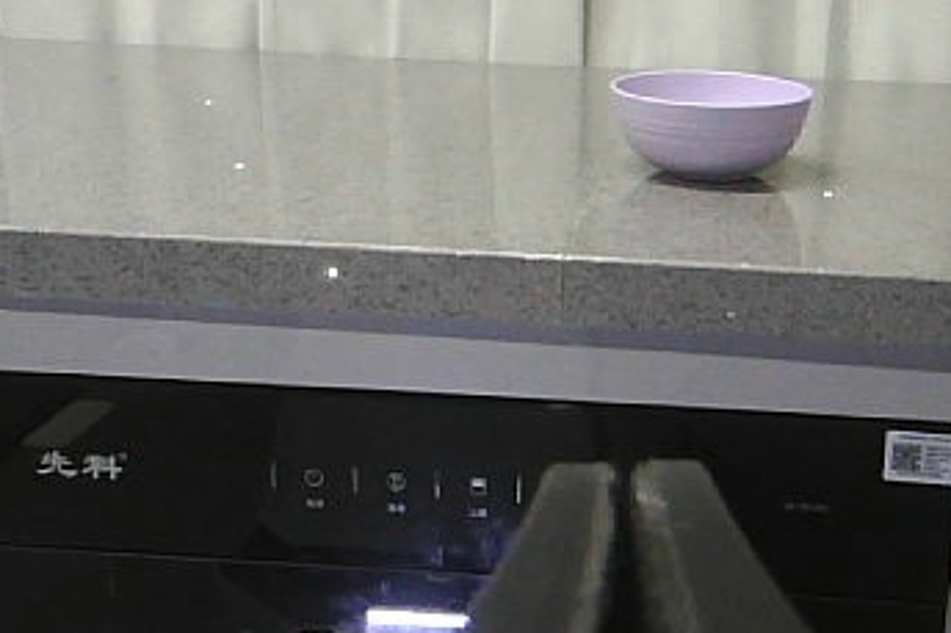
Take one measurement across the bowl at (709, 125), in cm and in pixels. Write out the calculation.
Real size ≈ 11.4 cm
Opposite edges: (623, 125), (803, 125)
Size in the image = 803 - 623 = 180 px
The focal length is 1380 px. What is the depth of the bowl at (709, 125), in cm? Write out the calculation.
Distance from the camera = focal length * real size / size in the image = 1380 * 11.4 / 180 = 87.4 cm
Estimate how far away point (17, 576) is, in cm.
82.1
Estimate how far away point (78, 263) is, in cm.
74.6
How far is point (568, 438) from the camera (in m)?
0.77
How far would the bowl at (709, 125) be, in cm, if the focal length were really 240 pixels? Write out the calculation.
Distance from the camera = focal length * real size / size in the image = 240 * 11.4 / 180 = 15.2 cm
